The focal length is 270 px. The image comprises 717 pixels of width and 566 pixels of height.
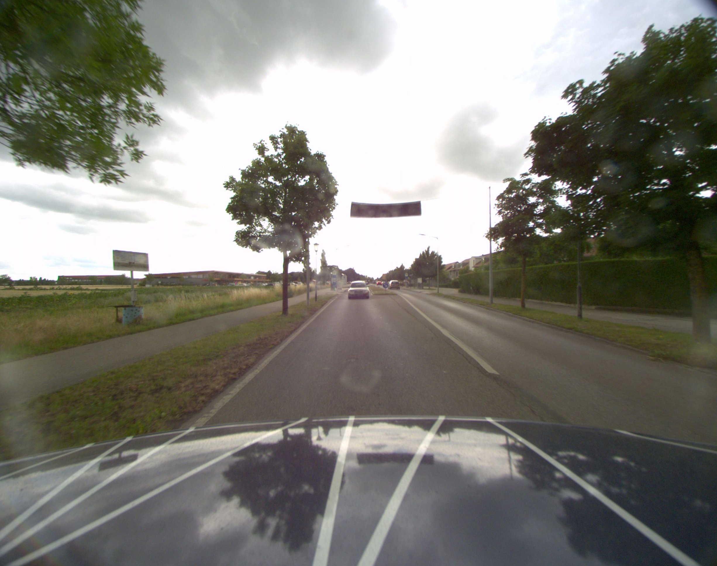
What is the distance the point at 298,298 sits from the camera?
2655cm

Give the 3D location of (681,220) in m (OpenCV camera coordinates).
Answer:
(6.42, -1.24, 5.49)

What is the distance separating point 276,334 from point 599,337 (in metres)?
8.83

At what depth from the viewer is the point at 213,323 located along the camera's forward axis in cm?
1110

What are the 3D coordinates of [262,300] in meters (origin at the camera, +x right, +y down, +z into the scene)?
(-7.54, 1.34, 20.41)

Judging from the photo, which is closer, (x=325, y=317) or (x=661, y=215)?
(x=661, y=215)

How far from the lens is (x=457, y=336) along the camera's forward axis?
7.53 m

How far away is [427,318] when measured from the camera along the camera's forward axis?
36.2 ft

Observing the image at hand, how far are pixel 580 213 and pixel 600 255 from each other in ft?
3.97

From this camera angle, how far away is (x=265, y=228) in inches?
458

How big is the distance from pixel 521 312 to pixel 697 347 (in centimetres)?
662

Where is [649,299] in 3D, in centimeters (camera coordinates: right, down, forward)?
(1177, 66, 1113)

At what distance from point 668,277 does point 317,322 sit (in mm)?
13851

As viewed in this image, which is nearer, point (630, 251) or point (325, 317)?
point (630, 251)

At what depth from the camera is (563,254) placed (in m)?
28.6

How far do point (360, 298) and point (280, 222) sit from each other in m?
15.0

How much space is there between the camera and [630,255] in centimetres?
695

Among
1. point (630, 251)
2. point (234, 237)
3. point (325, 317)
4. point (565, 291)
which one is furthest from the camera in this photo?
point (565, 291)

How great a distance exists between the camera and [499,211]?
1213 cm

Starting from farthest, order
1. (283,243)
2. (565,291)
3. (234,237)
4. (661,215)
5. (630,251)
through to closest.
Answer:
(565,291) → (283,243) → (234,237) → (630,251) → (661,215)

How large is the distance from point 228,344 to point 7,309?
77.0 feet

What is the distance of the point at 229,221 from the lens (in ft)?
31.5

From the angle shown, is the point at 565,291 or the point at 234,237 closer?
the point at 234,237
